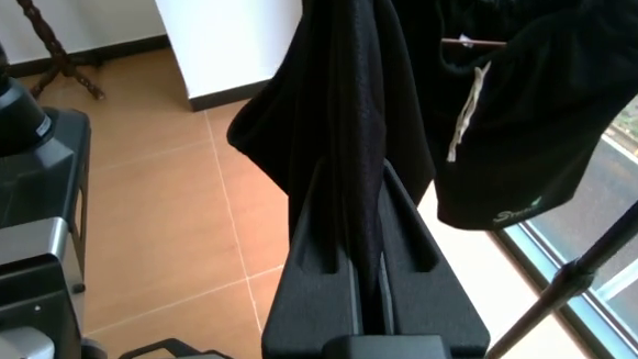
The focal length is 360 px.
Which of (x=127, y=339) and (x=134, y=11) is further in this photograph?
(x=134, y=11)

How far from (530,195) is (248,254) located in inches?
37.47

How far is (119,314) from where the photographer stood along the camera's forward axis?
3.807 ft

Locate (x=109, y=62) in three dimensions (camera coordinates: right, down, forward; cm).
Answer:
(-132.7, -74.1, 221.7)

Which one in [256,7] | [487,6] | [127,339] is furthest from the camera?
[256,7]

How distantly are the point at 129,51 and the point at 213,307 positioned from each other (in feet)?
6.161

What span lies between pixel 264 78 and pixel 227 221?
0.881 m

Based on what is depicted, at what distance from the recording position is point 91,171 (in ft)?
5.218

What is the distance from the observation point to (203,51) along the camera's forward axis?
1.709 m

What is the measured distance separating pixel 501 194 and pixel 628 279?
0.837 m

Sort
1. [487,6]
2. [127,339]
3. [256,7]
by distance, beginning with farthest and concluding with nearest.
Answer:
[256,7] > [127,339] > [487,6]

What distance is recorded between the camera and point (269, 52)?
6.056 ft

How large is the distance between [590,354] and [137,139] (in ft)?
6.457

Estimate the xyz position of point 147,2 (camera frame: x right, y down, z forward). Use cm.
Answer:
(-105.6, -108.6, 215.4)

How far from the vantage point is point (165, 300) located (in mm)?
1183

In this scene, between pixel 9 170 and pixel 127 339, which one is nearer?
pixel 9 170

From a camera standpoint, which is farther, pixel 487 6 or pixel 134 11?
pixel 134 11

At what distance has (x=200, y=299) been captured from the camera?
1180mm

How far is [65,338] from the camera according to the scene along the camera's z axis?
35.0cm

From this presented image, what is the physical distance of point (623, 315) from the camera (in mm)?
1081

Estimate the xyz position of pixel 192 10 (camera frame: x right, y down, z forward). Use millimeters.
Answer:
(-566, -754, 1567)

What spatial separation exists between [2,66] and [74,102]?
5.969 feet

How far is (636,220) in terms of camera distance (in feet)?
1.056
